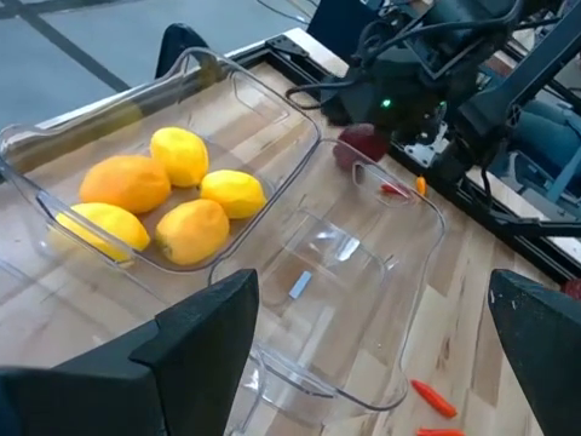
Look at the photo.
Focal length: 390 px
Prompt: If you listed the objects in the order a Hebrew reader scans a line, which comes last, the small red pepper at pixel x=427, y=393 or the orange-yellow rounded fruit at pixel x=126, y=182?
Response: the orange-yellow rounded fruit

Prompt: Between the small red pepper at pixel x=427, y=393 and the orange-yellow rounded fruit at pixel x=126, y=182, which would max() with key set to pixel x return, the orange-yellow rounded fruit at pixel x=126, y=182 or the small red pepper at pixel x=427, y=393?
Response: the small red pepper

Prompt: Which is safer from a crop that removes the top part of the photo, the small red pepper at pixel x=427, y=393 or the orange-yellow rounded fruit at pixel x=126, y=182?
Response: the small red pepper

